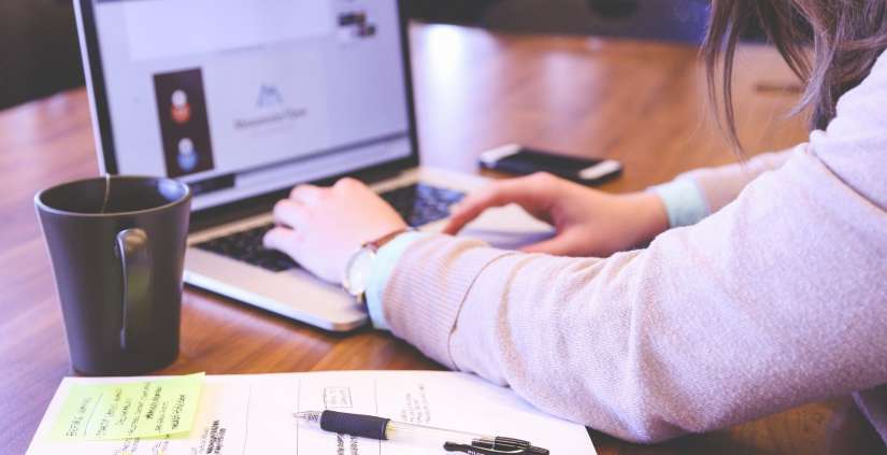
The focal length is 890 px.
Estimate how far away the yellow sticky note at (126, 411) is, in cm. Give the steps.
Edge pixels: (56, 413), (199, 403)
True size parallel to the image plane ≈ 9.3 cm
Apparent size = √((199 − 56)² + (413 − 403)²) = 143 px
Distance = focal length × true size / apparent size = 890 × 9.3 / 143 = 57.9 cm
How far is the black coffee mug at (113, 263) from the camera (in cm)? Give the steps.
Edge pixels: (111, 176), (111, 376)
True size parallel to the image plane ≈ 14.1 cm
Apparent size = 376 − 176 = 200 px
Distance = focal length × true size / apparent size = 890 × 14.1 / 200 = 62.7 cm
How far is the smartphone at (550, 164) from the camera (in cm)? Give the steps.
Edge pixels: (480, 155), (618, 176)
True size parallel to the image plane ≈ 19.2 cm
Apparent size = √((618 − 480)² + (176 − 155)²) = 140 px
Distance = focal length × true size / apparent size = 890 × 19.2 / 140 = 122.1 cm
